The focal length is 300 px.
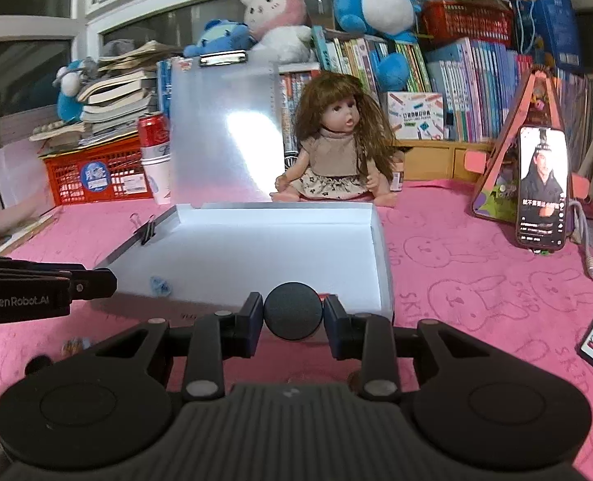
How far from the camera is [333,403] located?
0.05 meters

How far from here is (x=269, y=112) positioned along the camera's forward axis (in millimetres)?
556

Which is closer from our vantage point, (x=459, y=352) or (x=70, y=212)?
(x=459, y=352)

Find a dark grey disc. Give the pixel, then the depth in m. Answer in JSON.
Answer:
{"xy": [293, 310], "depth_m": 0.146}

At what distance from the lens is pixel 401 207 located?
490 mm

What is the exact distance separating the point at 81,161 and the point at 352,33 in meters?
0.72

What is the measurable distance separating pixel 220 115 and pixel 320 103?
21.1cm

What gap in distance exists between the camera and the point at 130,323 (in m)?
0.26

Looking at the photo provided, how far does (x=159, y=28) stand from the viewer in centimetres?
69.0

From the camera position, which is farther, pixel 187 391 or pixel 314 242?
pixel 314 242

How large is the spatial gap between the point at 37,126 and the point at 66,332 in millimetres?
725

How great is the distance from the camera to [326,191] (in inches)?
21.82

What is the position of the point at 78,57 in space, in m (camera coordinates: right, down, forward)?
(-0.710, -0.588, 0.671)

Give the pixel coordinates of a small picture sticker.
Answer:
(74,345)

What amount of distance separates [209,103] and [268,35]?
0.738 ft

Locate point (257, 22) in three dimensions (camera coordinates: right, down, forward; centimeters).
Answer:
(-9.0, -50.7, 57.8)

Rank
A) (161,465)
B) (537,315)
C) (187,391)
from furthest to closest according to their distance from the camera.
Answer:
(537,315), (187,391), (161,465)

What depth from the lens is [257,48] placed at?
1.810 ft

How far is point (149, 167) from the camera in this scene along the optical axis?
548mm
